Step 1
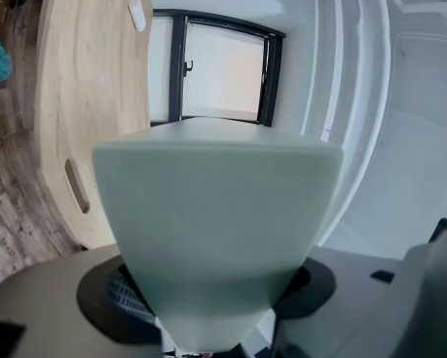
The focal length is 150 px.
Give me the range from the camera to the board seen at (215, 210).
roughly 5.1 cm

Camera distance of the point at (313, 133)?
roughly 111.7 cm

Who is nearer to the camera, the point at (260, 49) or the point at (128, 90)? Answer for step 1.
the point at (128, 90)

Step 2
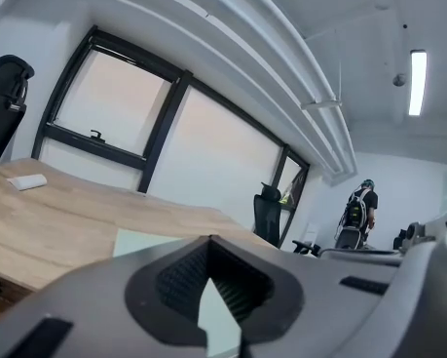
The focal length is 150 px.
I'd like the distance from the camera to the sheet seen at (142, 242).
roughly 31.7 cm

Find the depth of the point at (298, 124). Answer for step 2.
roughly 169.5 cm

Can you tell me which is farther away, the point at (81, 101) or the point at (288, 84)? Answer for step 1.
the point at (288, 84)

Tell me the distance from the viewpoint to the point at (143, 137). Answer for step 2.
roughly 102.6 cm

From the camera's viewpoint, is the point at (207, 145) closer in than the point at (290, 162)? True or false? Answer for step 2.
true

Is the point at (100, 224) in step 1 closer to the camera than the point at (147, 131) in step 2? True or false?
true

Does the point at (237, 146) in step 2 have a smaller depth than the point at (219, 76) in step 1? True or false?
false

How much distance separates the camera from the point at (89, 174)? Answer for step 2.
roughly 83.1 cm

